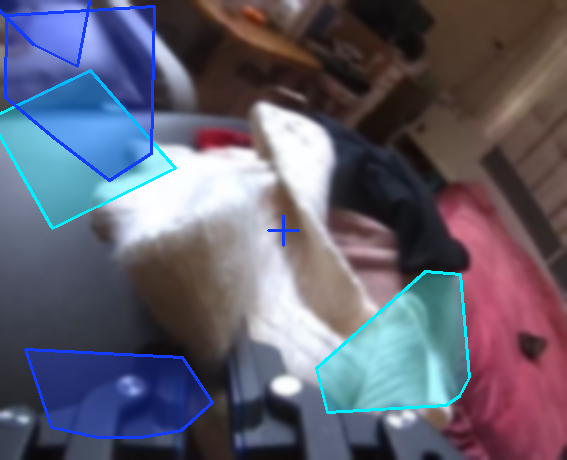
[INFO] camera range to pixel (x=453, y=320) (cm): 46.8
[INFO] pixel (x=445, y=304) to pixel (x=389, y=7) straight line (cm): 224.6
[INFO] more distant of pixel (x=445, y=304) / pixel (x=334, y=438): pixel (x=445, y=304)
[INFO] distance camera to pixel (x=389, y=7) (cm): 205.5
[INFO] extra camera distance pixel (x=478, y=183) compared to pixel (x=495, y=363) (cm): 158.7
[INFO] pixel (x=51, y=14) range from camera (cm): 57.9
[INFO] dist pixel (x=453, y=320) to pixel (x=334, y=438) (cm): 46.8
